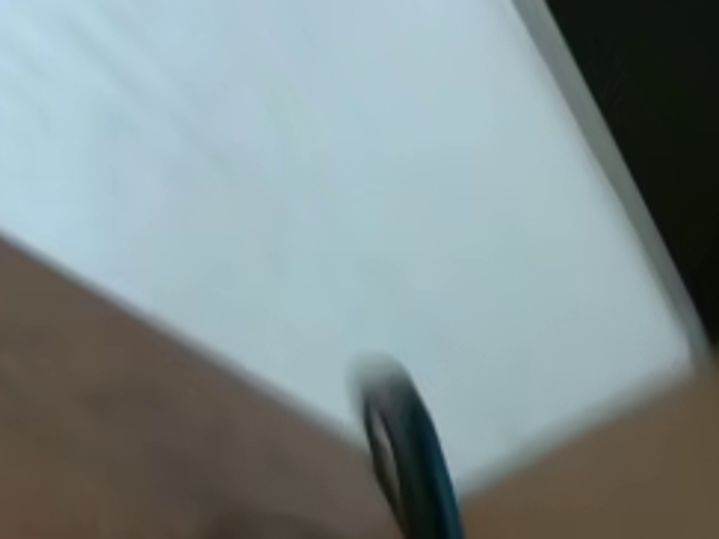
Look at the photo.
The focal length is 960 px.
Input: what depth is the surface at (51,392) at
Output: 61.1 cm or so.
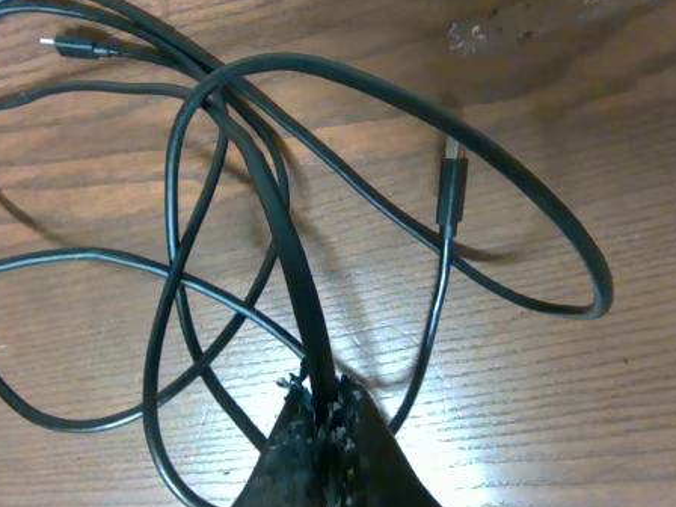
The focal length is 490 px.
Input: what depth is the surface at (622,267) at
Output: 21.4 cm or so.
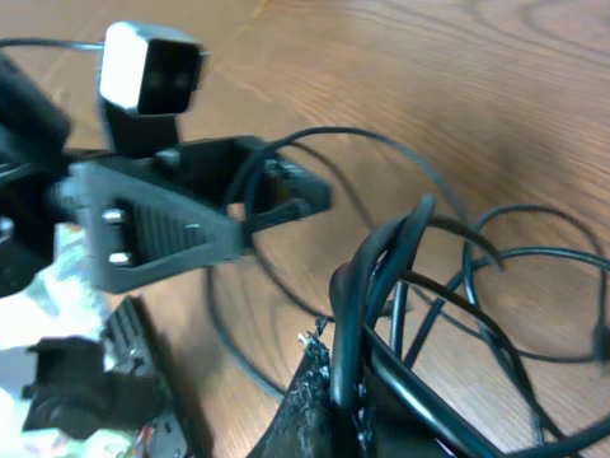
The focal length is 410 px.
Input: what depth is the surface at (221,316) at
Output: 54.9 cm or so.
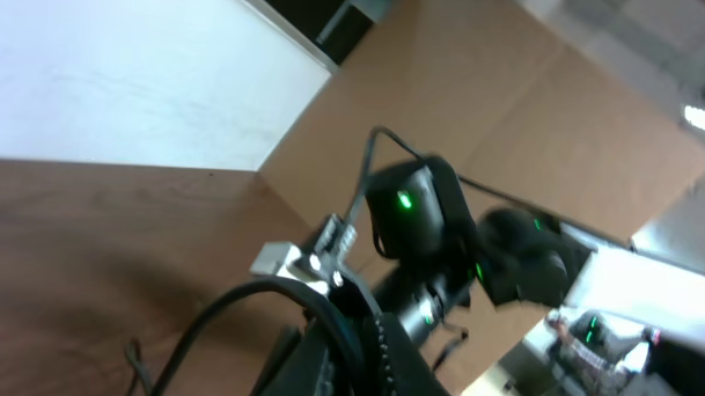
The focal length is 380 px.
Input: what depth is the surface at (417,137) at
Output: 96.7 cm or so.
